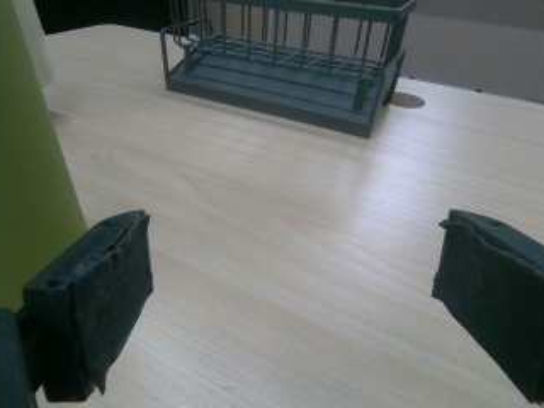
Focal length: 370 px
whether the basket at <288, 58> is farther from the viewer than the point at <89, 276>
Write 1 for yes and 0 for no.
1
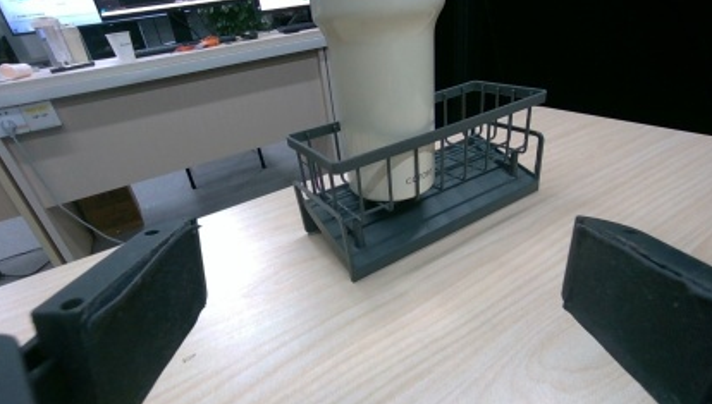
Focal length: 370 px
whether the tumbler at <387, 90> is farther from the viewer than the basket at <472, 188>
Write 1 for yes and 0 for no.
0
